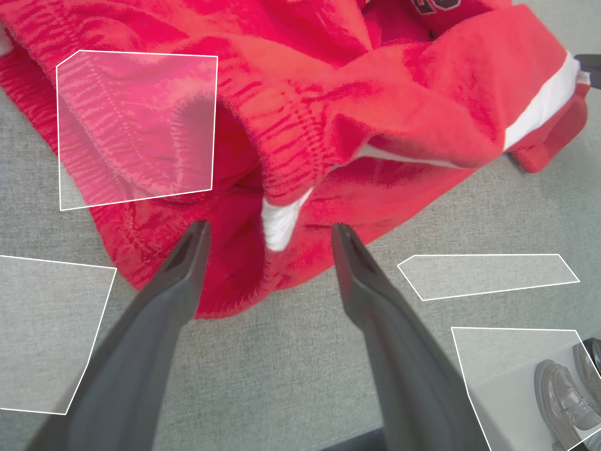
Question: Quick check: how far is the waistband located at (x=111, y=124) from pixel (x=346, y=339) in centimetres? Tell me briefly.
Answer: 15.2 cm

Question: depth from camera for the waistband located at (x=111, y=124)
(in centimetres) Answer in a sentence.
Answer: It's roughly 9.8 cm from the lens.

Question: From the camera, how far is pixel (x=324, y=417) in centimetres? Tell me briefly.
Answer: Close to 17.4 cm.

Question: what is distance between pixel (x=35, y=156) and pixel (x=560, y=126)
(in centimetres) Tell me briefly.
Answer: Close to 32.6 cm.

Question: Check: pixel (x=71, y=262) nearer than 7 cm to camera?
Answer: No

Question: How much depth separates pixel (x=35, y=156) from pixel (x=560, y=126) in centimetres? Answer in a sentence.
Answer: The gap is 12.9 cm.

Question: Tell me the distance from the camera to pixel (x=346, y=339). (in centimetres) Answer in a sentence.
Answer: It's 17.2 cm away.

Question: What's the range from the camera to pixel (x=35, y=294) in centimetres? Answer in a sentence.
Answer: Pixel (x=35, y=294) sits about 10.7 cm away.

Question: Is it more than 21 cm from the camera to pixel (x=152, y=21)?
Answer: No

